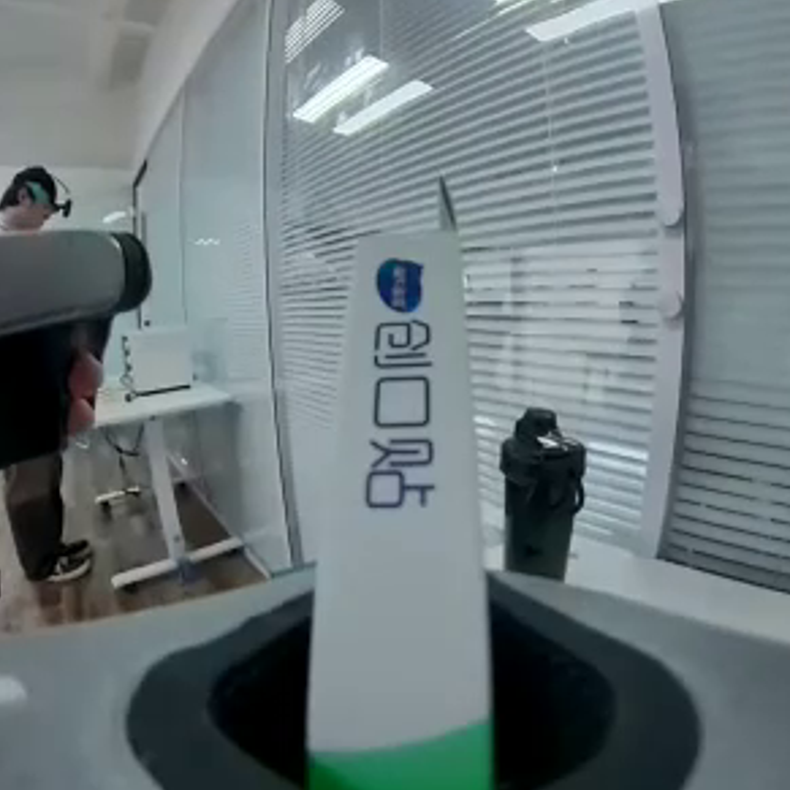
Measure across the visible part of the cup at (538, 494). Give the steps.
Actual size: about 8.2 cm
Edges: (503, 494), (585, 494)
Size in pixels = 585 - 503 = 82 px
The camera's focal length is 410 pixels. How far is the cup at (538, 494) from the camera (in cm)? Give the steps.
Depth = focal length * actual size / size in pixels = 410 * 8.2 / 82 = 41.0 cm
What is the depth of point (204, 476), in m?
2.183
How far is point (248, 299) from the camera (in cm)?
139.1
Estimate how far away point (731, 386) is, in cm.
40.2
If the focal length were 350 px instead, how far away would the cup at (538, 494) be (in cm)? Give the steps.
Depth = focal length * actual size / size in pixels = 350 * 8.2 / 82 = 35.0 cm
